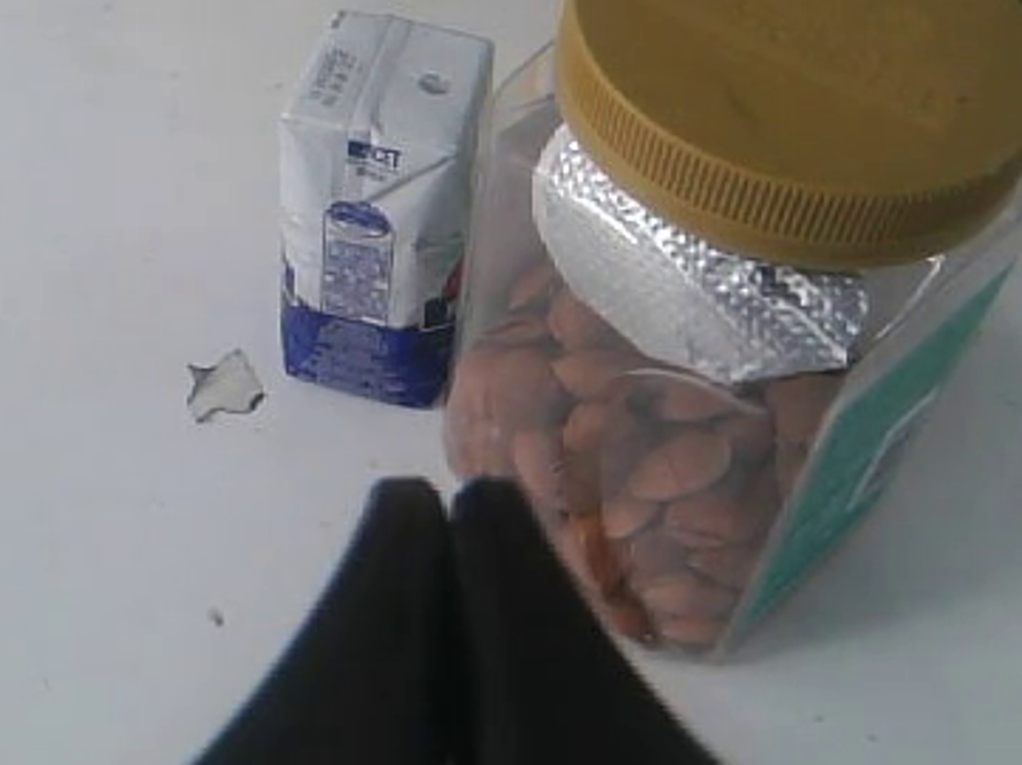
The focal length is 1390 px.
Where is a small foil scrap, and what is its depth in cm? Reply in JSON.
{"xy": [219, 383], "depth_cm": 38.4}
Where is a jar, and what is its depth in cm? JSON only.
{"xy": [771, 242], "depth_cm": 24.4}
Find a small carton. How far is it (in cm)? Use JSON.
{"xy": [380, 199], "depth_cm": 32.7}
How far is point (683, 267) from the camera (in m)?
0.26
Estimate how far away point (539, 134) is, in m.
0.28
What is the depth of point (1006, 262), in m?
0.29
